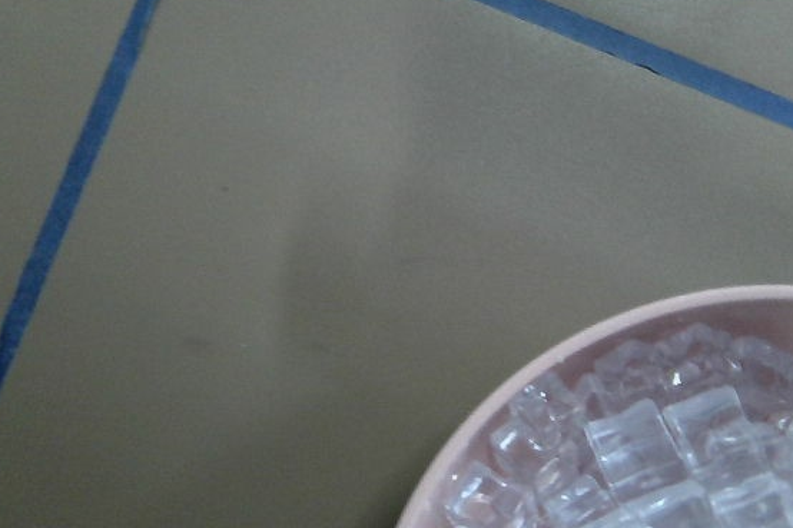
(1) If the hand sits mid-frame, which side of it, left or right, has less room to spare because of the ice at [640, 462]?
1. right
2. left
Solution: 1.
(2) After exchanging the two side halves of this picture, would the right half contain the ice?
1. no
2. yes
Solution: 1.
